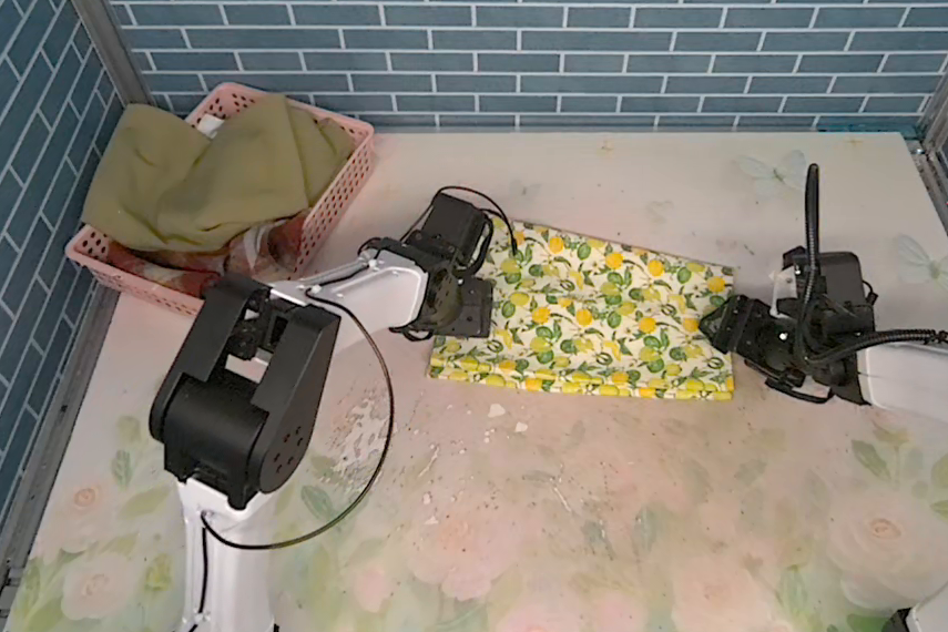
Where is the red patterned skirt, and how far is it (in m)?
(266, 251), 0.946 m
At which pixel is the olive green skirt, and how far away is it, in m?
(156, 180), 1.088 m
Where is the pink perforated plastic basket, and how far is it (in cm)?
(84, 248), 102.2 cm
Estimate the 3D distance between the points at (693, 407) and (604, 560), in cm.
20.7
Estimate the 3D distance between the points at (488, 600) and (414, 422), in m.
0.209
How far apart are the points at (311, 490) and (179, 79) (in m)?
0.649
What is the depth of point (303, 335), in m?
0.545
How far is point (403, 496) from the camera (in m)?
0.886
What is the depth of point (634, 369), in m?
0.977
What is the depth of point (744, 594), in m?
0.827
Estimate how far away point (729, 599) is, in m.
0.823
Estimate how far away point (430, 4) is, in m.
1.108
